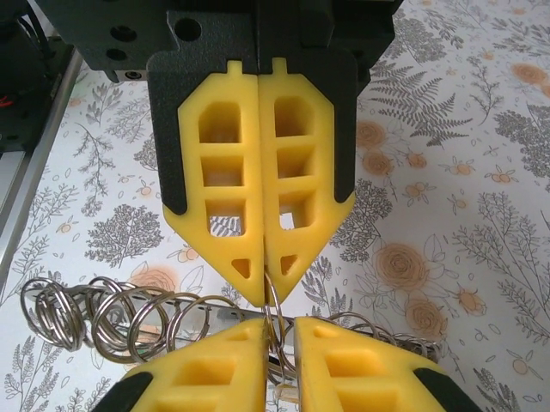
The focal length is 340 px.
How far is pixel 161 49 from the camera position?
0.10 m

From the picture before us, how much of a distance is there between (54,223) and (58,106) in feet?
0.53

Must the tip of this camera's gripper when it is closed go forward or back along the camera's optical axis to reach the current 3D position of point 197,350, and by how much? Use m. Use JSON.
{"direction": "back", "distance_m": 0.022}

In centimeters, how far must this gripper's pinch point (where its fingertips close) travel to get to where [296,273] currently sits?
1.7

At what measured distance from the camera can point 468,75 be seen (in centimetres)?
40.4

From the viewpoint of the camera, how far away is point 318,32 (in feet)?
0.28

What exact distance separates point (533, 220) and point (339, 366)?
0.990ft

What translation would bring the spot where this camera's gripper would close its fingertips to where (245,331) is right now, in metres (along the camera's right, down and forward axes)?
(-0.009, -0.005, -0.012)

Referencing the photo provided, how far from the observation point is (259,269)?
0.301 ft

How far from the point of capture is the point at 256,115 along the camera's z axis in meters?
0.08

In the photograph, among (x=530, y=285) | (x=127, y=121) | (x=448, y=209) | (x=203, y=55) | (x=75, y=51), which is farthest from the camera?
(x=75, y=51)

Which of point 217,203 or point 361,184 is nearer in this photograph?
point 217,203

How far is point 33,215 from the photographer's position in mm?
291

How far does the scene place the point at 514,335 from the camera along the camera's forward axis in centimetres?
23.5

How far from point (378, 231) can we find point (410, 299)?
0.06m

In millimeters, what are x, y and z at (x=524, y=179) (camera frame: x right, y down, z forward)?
(233, -24, 313)

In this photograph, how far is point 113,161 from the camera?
1.071ft

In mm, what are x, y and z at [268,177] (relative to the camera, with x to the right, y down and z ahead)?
(-2, -7, 88)

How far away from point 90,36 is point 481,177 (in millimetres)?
332

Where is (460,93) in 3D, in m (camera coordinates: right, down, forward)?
(0.211, -0.129, 0.384)

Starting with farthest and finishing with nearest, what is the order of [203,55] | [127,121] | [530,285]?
[127,121] → [530,285] → [203,55]

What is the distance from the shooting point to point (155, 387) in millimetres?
59

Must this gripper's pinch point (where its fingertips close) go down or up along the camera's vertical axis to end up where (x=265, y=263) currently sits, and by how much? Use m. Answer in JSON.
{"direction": "up", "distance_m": 0.020}

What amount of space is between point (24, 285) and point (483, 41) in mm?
577

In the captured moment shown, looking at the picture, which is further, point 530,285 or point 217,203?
point 530,285

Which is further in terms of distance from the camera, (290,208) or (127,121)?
(127,121)

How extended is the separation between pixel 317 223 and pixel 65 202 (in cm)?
28.8
